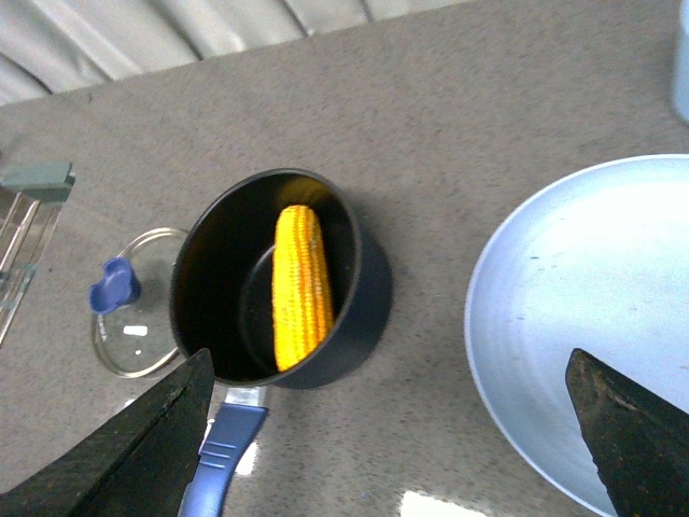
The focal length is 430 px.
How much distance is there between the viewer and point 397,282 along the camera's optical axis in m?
0.361

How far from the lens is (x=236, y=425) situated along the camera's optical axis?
29.2 cm

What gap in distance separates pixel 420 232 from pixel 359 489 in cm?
20.9

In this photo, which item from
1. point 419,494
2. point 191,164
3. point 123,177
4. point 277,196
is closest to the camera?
point 419,494

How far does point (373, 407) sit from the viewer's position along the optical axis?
0.334m

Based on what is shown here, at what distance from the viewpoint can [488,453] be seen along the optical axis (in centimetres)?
28.9

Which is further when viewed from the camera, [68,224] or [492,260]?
[68,224]

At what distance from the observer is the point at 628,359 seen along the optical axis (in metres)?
0.265

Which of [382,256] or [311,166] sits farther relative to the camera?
[311,166]

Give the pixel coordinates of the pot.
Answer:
(361,312)

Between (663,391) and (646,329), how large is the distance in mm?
38

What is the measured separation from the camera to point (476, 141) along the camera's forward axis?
0.379 metres

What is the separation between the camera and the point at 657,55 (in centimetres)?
33.4

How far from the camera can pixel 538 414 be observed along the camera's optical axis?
0.903 ft

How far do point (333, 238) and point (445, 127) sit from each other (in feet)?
0.483

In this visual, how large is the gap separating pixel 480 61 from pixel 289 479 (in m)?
0.412

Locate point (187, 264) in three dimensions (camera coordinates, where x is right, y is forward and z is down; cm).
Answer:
(-13.3, 36.3, 0.1)

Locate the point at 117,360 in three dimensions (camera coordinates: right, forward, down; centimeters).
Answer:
(-25.0, 46.7, 10.6)
